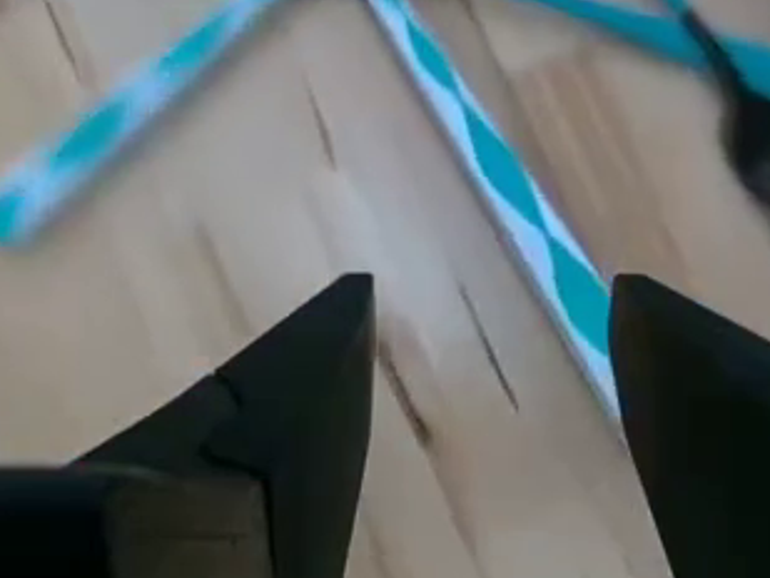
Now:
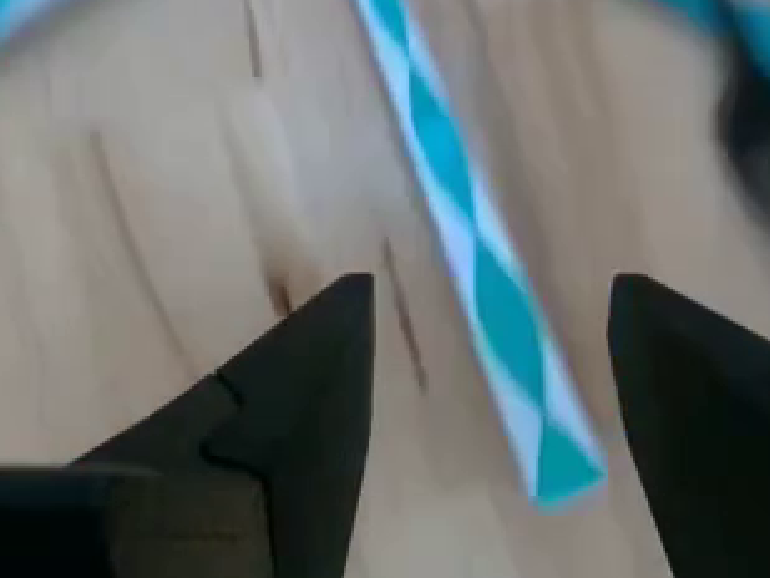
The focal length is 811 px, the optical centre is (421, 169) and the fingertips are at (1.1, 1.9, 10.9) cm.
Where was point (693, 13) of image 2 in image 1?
[686, 55]
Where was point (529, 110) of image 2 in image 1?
[565, 158]
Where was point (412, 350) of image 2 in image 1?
[499, 376]
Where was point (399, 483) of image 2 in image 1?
[506, 502]
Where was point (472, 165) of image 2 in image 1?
[532, 184]
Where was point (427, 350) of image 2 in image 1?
[513, 373]
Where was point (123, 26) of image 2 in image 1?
[214, 128]
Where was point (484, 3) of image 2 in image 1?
[512, 75]
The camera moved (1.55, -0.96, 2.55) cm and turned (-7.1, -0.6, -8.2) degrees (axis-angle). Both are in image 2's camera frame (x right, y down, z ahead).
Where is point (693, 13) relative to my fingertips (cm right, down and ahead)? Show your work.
Same point in image 1: (686, 55)
Lens distortion: small
With the camera's turn undone = (686, 55) rotated by (7.1, 0.6, 8.2) degrees = (723, -9)
Parallax in x = 723 - 693 = 30 px
Pixels from centre = 723 - 421 = 302 px
Depth = (focal length · move right - pixels from centre · move ahead) / parallax = (811 · 1.55 - 302 · 2.55) / 30 = (1257.05 - 770.1) / 30 = 486.95 / 30 = 16.2 cm
Right of the camera = (x - centre x) · depth / focal length = (693 - 421) · 16.2 / 811 = 5.4 cm
Down from the camera = (y - centre y) · depth / focal length = (13 - 169) · 16.2 / 811 = -3.1 cm
Offset = (right, down, depth) - fingertips = (5.4, -3.1, 16.2) - (1.1, 1.9, 10.9) = (4.3, -5.0, 5.3) cm
If I closed now, would that point be between the fingertips? no
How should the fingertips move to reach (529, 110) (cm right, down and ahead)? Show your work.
Same point in image 1: (565, 158)
Lens distortion: small
With the camera's turn undone = (565, 158) rotated by (7.1, 0.6, 8.2) degrees = (582, 79)
Parallax in x = 582 - 529 = 53 px
Pixels from centre = 582 - 421 = 161 px
Depth = (focal length · move right - pixels from centre · move ahead) / parallax = (811 · 1.55 - 161 · 2.55) / 53 = (1257.05 - 410.55) / 53 = 846.5 / 53 = 16.0 cm
Right of the camera = (x - centre x) · depth / focal length = (529 - 421) · 16.0 / 811 = 2.1 cm
Down from the camera = (y - centre y) · depth / focal length = (110 - 169) · 16.0 / 811 = -1.2 cm
Offset = (right, down, depth) - fingertips = (2.1, -1.2, 16.0) - (1.1, 1.9, 10.9) = (1.0, -3.1, 5.1) cm
If I closed now, would that point be between the fingertips? no
